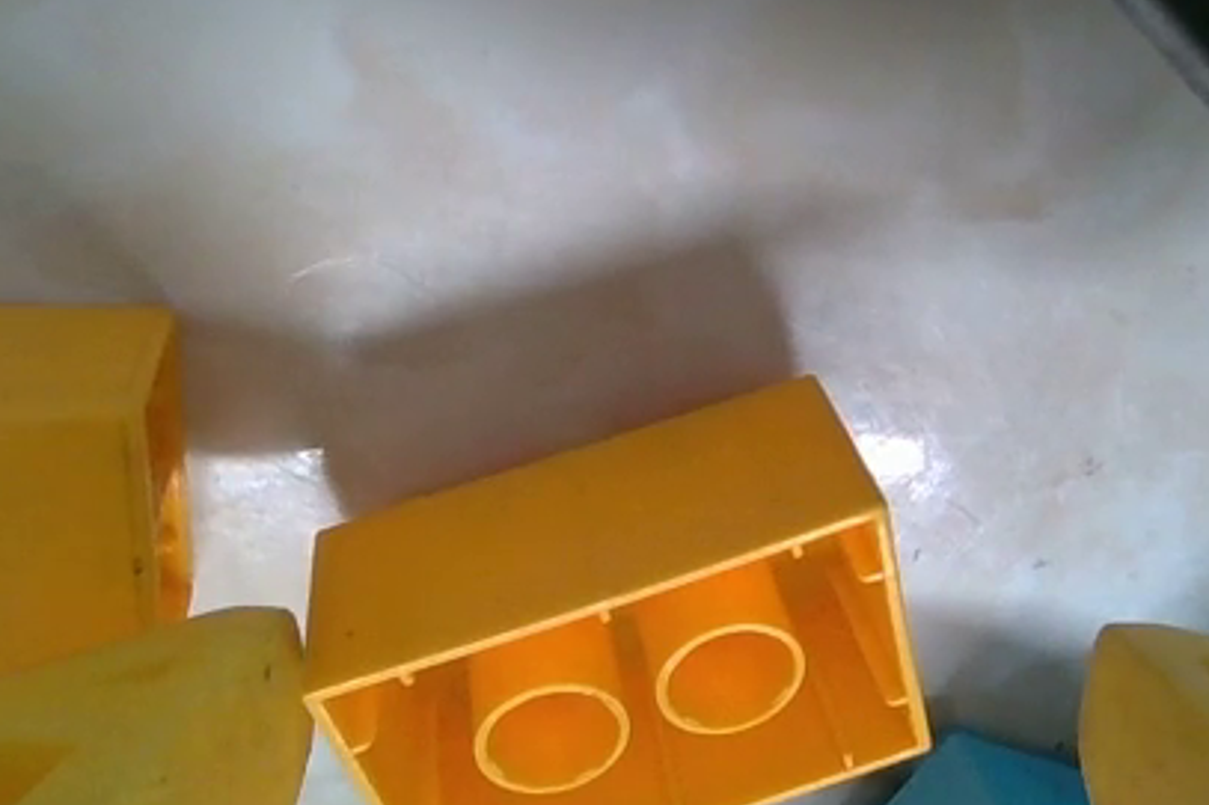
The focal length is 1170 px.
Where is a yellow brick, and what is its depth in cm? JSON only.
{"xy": [607, 687], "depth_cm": 9.5}
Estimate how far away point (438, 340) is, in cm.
10.3
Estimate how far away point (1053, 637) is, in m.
0.14
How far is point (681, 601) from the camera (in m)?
0.10
